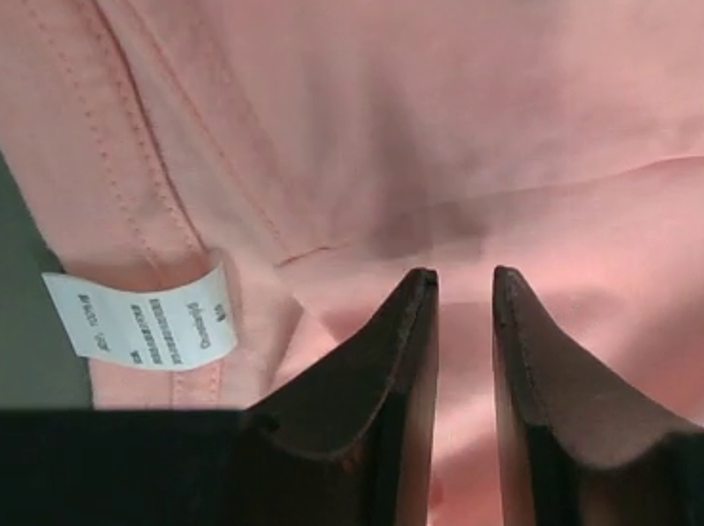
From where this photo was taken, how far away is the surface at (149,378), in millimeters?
Close to 176 millimeters.

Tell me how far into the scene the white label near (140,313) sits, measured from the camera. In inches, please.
The depth is 6.1 inches.

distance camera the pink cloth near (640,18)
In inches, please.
That's 4.7 inches.

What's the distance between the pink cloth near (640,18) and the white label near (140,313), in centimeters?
I'd say 11.0 centimeters.

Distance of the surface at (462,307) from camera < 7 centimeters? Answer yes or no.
no

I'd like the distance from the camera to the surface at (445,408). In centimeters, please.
The camera is 17.9 centimeters from the surface at (445,408).

